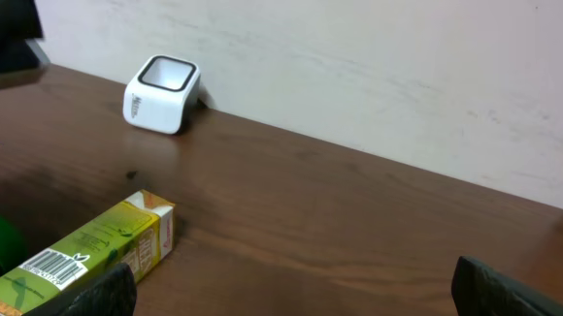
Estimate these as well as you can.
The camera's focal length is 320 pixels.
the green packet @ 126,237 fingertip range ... 7.0 inches.
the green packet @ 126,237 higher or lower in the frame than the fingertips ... Higher.
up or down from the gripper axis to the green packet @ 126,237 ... Down.
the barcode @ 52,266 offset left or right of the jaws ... 5.8 inches left.
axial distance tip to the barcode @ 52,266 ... 3.1 inches.
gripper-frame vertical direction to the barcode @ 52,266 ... Down.
